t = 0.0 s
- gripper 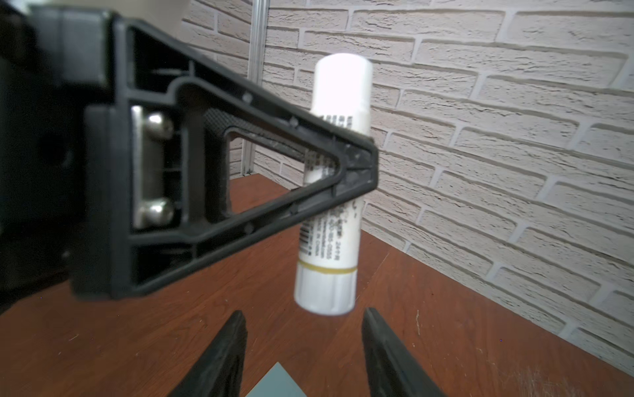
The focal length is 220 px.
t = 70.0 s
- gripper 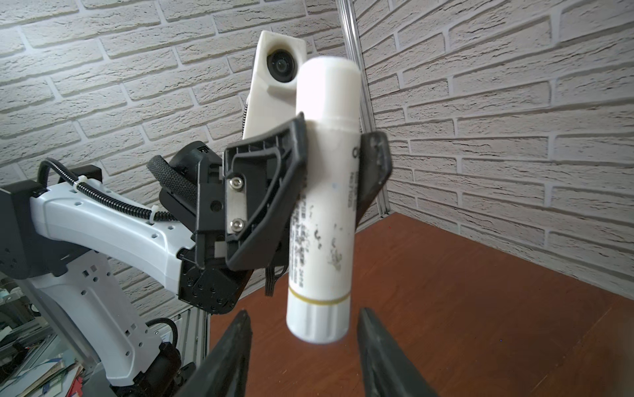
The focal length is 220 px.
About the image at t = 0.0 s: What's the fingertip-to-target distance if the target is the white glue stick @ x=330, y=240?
~0.039 metres
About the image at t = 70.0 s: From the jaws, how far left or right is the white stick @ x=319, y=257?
Right 0.006 metres
